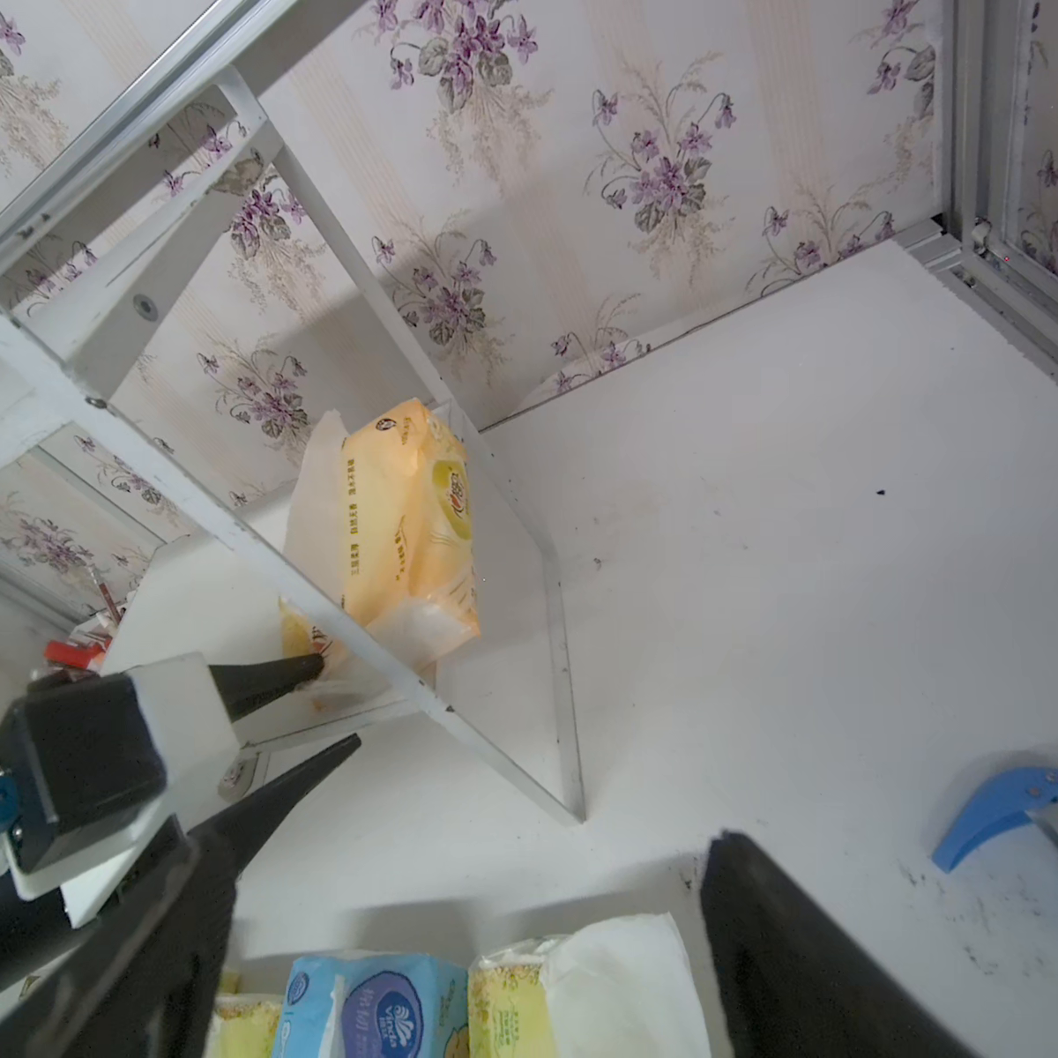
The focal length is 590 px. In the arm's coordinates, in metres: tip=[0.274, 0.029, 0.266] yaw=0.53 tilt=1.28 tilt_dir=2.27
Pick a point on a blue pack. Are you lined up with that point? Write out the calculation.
Blue pack: pixel (382, 1004)
Spot straight below the gripper: (762, 1045)
Gap right in the picture ≈ -0.161 m
Gap up in the picture ≈ 0.016 m
Picture right, in the arm's axes = (cos(yaw), sin(yaw)) = (cos(0.53), sin(0.53)) = (0.863, 0.506)
Picture up, in the arm's axes = (-sin(yaw), cos(yaw)) = (-0.506, 0.863)
Move = gap right × picture right + gap up × picture up = -0.161 × (0.863, 0.506) + 0.016 × (-0.506, 0.863) = (-0.147, -0.068) m
Goal = tip + move = (0.274, 0.029) + (-0.147, -0.068) = (0.127, -0.039) m
Length of the move = √((-0.147)² + (-0.068)²) = 0.162 m
Lined up (within 0.02 m)? 0.162 ≥ 0.02, so no
